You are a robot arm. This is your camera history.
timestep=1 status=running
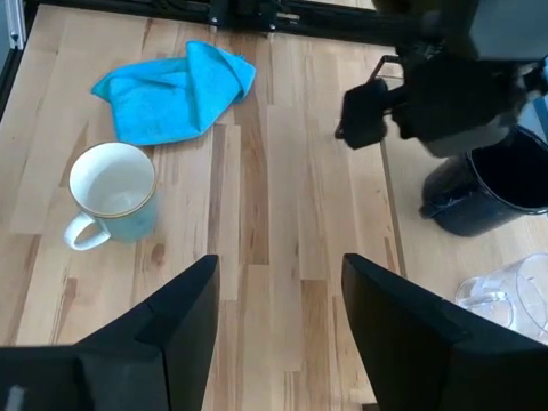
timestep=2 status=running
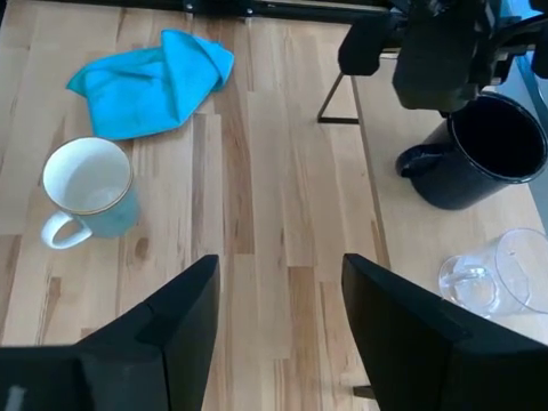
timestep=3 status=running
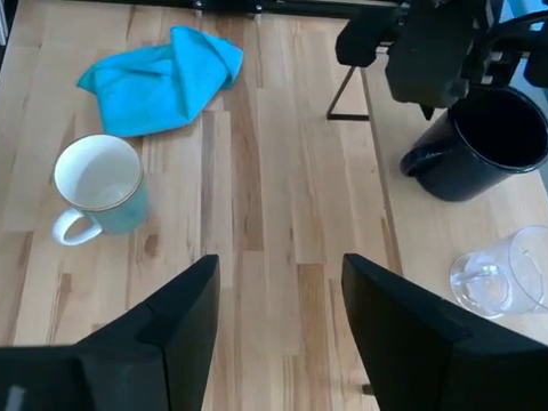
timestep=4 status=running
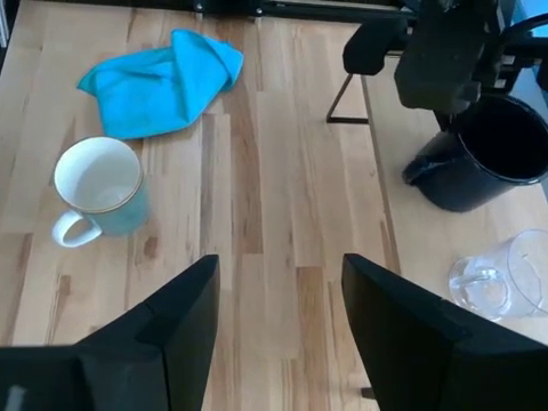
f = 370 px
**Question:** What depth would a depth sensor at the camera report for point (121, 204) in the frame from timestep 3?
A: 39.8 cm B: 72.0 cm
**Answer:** A

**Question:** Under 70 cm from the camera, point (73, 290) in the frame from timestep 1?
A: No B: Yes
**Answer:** B

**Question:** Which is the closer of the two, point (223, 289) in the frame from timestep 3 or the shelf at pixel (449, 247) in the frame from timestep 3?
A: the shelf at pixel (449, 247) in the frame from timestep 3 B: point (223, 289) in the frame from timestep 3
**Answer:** A

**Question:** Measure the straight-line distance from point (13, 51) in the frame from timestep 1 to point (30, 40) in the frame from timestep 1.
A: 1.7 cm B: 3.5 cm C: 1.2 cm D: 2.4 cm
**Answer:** B

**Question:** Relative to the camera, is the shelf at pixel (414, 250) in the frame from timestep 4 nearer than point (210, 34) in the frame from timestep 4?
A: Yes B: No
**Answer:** A

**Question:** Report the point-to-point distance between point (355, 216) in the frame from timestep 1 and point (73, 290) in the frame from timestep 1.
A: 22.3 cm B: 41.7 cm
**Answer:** B

